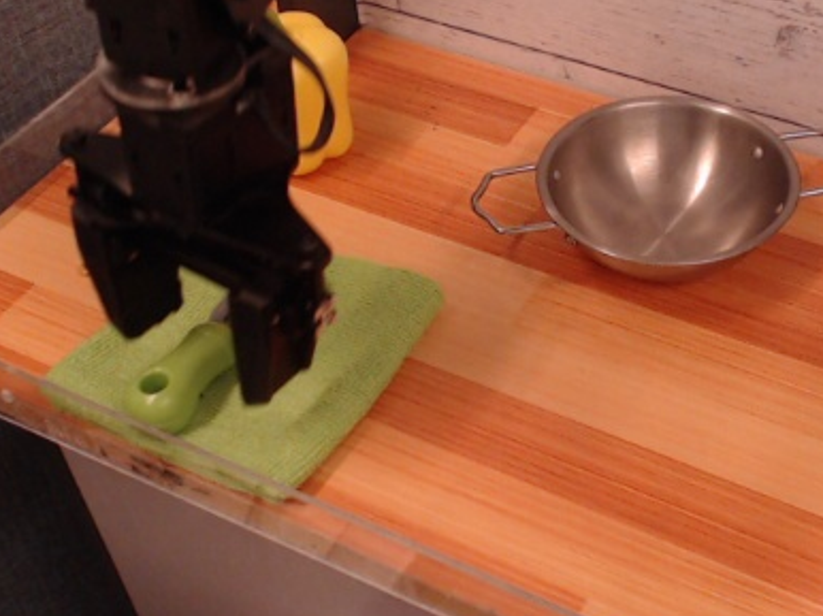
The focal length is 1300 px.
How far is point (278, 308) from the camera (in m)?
0.383
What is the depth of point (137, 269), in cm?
42.5
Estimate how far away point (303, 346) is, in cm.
41.8
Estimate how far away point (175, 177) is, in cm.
37.0
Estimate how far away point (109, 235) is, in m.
0.406
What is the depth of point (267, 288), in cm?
38.1
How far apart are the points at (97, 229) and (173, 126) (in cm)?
6.4
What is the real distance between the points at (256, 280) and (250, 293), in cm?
0.5
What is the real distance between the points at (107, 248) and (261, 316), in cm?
6.6
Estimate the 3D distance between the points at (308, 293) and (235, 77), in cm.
6.6
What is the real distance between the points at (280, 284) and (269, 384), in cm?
3.9
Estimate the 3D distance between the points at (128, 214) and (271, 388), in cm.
7.2
